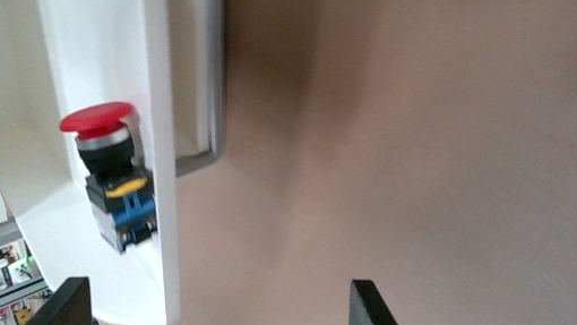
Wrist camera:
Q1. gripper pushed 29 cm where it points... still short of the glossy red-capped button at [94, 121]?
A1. Nope

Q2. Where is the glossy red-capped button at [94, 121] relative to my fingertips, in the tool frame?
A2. Left 8.9 cm, up 6.2 cm and forward 12.4 cm

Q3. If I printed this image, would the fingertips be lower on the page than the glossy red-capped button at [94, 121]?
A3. Yep

